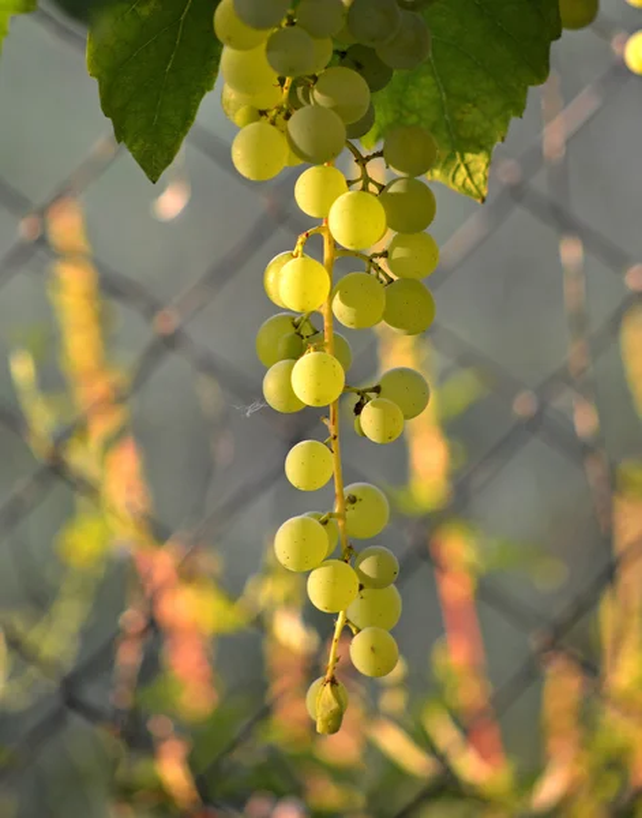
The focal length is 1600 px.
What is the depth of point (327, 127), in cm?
36.8
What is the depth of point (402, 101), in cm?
43.8
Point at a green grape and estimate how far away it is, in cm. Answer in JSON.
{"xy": [259, 152], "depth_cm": 38.5}
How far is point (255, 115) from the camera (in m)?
0.402
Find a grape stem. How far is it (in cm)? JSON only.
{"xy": [334, 449], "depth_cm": 39.7}
